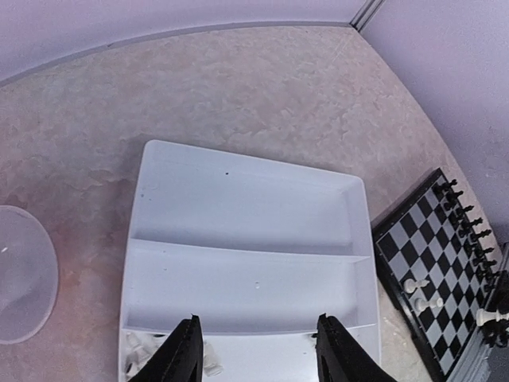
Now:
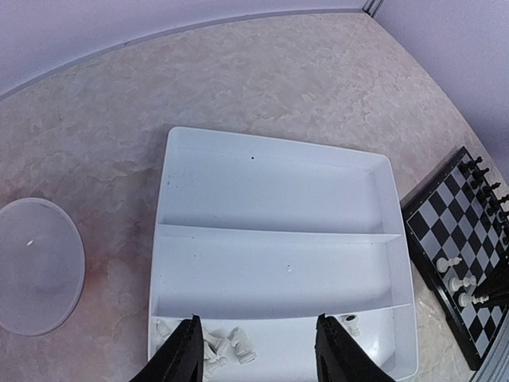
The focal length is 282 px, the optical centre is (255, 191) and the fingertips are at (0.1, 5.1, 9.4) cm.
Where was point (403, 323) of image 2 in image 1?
[368, 341]
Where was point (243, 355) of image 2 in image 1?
[210, 368]
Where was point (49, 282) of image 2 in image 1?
[24, 289]
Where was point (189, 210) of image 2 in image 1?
[162, 224]
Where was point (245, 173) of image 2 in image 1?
[219, 189]
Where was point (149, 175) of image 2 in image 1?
[123, 186]
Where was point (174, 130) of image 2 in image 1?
[150, 143]
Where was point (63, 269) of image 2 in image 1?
[37, 277]
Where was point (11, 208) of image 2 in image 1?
out of view
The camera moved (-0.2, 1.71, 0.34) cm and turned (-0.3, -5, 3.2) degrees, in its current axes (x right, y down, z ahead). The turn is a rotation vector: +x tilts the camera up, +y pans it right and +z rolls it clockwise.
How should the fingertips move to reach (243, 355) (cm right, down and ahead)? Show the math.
Same point in image 1: (210, 368)
Lens distortion: too large to triangulate
Estimated depth ≈ 23.1 cm
Right of the camera ≈ -1.1 cm
Down from the camera ≈ 15.2 cm
Offset = (right, down, depth) − fingertips = (-1.1, 15.2, 23.1) − (0.1, 5.1, 9.4) = (-1.2, 10.1, 13.7) cm
Between the fingers? no
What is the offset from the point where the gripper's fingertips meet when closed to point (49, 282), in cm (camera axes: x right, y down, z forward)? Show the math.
Same point in image 1: (24, 289)
Lens distortion: too large to triangulate
Estimated depth ≈ 20.5 cm
Right of the camera ≈ -19.3 cm
Down from the camera ≈ 8.5 cm
Offset = (right, down, depth) − fingertips = (-19.3, 8.5, 20.5) − (0.1, 5.1, 9.4) = (-19.4, 3.4, 11.1) cm
Between the fingers? no
